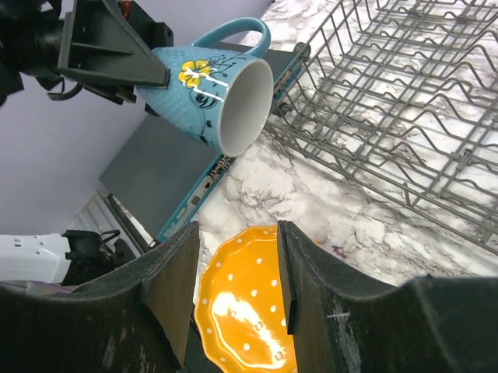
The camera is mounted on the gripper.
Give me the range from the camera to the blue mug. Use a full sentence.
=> The distance between the camera and the blue mug comes out to 215 mm.
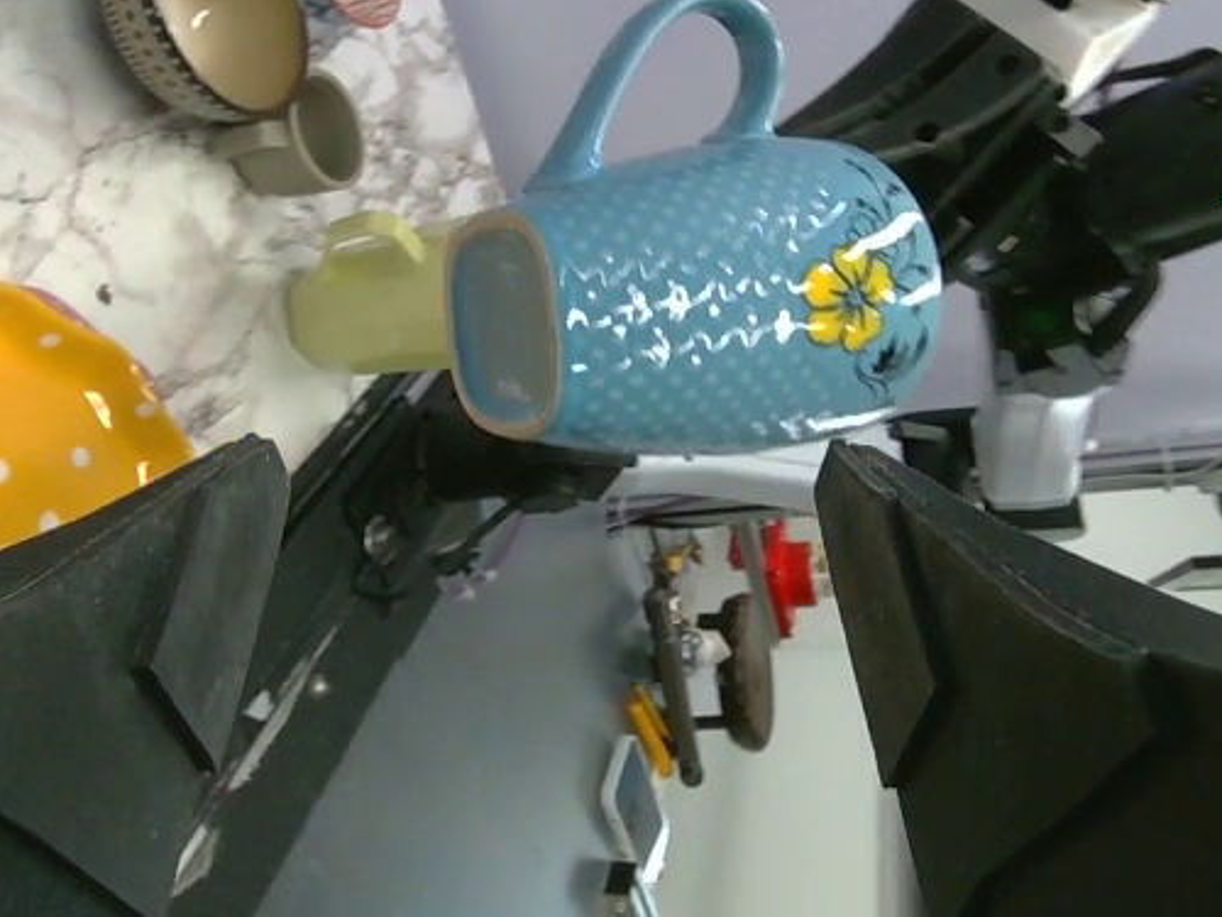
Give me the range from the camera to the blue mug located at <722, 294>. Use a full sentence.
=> The distance between the camera and the blue mug located at <722, 294> comes out to 203 mm.
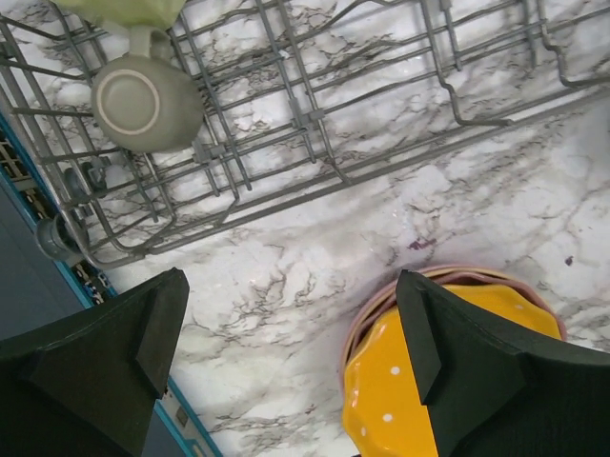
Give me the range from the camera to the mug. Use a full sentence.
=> The distance between the camera and the mug comes out to 235 mm.
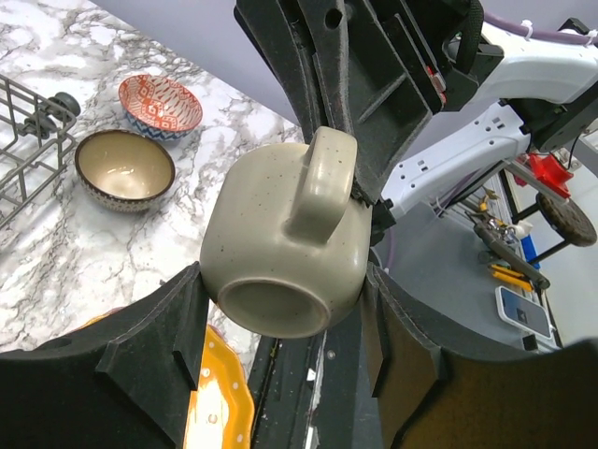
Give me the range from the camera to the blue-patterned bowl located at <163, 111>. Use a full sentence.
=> The distance between the camera and the blue-patterned bowl located at <163, 111> comes out to 584 mm.
